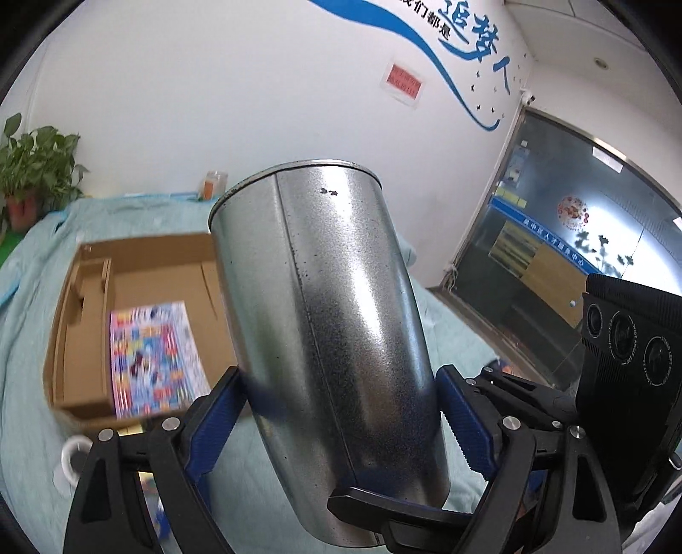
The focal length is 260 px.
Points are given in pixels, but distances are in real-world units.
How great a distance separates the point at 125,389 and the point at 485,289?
107.55 inches

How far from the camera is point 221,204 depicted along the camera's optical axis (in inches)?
4.01

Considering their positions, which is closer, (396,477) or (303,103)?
(396,477)

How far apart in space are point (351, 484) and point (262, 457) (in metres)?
0.24

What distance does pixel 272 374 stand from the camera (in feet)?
0.29

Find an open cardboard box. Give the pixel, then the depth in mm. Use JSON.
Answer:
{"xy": [141, 298], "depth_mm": 366}

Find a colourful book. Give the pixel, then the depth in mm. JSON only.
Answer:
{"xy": [154, 354], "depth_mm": 277}

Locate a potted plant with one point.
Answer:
(30, 179)

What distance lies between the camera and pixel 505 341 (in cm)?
221.0

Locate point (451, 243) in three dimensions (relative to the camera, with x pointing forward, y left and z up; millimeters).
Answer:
(2280, -1030, 489)

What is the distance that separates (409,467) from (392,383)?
0.117 feet

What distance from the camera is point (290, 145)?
3.139 feet

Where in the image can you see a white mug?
(75, 460)

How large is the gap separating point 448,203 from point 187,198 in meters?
1.80

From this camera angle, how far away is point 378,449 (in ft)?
0.27

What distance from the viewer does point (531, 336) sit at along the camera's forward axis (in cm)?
200.6

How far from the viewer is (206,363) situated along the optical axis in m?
0.34

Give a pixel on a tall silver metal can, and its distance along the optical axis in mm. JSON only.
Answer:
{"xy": [333, 324], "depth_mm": 87}

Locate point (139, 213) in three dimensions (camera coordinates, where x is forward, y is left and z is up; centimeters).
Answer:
(60.1, 62.2, 25.2)

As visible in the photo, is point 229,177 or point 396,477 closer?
point 396,477

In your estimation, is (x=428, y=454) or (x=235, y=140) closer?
(x=428, y=454)

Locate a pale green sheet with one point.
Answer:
(34, 298)

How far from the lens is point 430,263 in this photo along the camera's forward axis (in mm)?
2256
